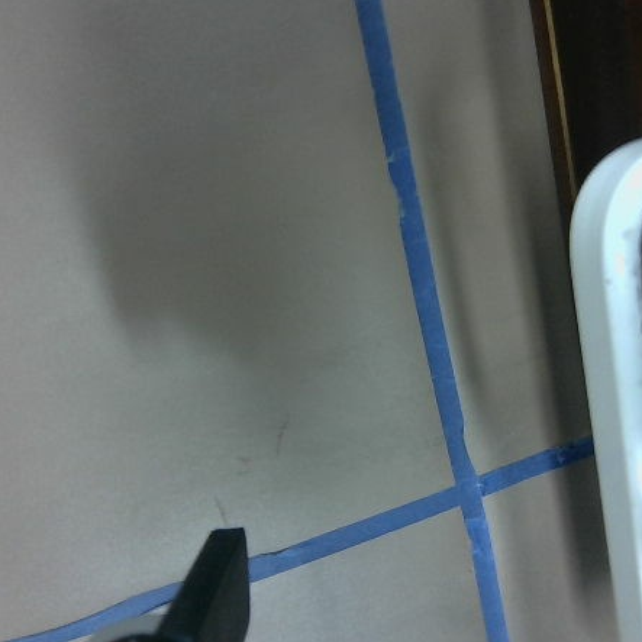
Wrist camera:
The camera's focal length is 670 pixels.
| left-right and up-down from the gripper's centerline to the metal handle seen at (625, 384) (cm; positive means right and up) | [4, 4] |
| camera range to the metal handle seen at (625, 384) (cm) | 15 |
